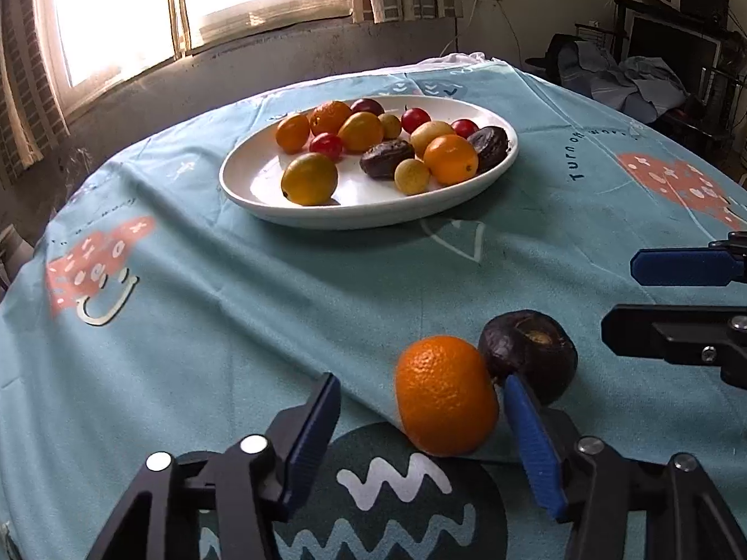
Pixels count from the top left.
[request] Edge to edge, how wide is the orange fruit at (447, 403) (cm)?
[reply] 3.3
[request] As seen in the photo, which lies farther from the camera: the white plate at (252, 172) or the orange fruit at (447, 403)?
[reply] white plate
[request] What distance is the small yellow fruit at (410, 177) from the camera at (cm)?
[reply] 23.0
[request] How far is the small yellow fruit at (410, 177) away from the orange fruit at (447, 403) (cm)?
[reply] 17.0
